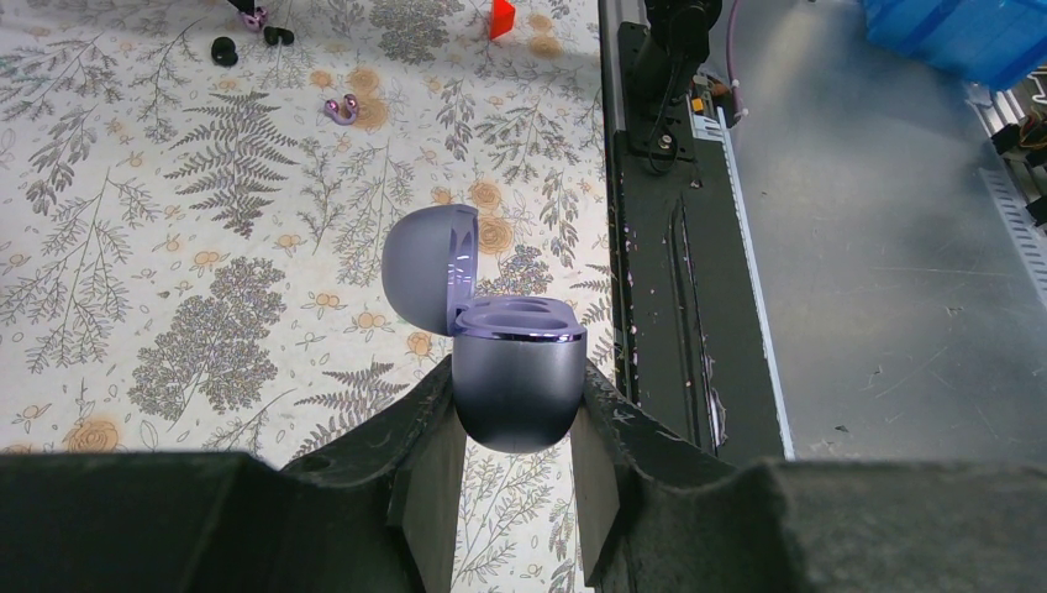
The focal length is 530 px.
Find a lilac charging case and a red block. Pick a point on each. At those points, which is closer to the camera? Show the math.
Lilac charging case: at (517, 361), depth ≈ 10.0 cm
Red block: at (503, 27), depth ≈ 57.2 cm
Depths: 10.0 < 57.2
Answer: lilac charging case
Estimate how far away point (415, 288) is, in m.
0.102
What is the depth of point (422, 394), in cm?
11.0
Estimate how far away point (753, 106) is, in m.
0.602
